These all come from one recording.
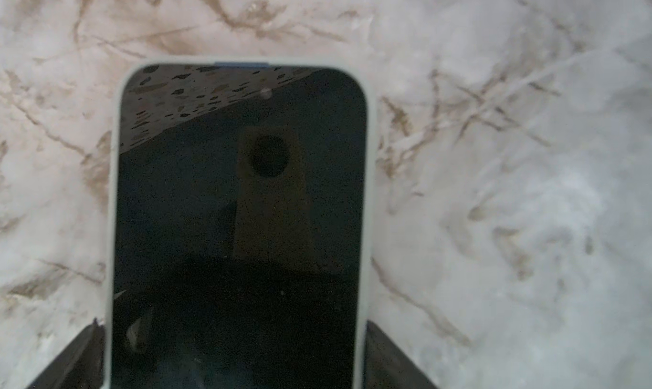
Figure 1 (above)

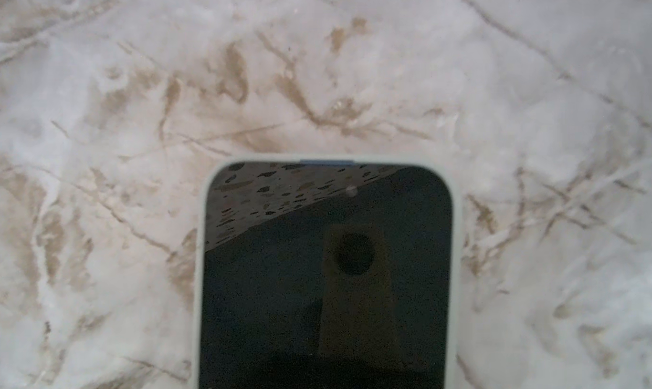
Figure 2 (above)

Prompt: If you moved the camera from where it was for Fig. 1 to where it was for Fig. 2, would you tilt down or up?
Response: Up.

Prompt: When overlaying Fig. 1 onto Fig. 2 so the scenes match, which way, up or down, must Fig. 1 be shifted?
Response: Down.

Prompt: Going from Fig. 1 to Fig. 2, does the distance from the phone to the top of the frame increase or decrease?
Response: Increase.

